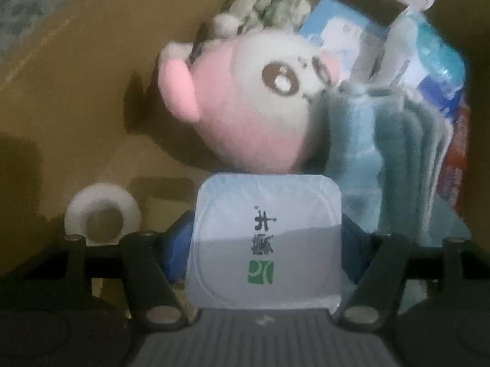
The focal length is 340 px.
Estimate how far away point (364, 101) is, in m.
0.178
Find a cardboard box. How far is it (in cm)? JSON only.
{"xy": [72, 113], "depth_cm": 14.3}
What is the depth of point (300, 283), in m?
0.114
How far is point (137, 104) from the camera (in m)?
0.204
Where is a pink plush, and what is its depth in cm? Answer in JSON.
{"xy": [251, 95], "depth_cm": 16.7}
